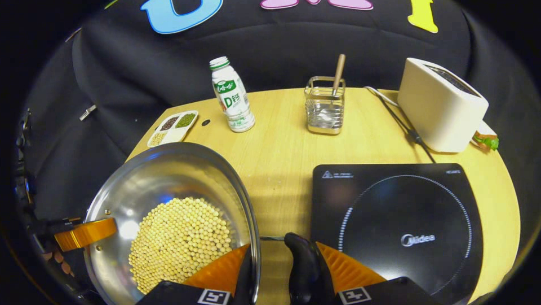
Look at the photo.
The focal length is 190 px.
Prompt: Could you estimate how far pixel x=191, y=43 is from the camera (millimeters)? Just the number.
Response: 503

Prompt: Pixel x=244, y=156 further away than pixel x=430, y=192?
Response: Yes.

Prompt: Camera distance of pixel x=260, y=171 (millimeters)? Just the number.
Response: 340

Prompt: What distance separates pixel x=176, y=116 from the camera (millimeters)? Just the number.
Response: 567

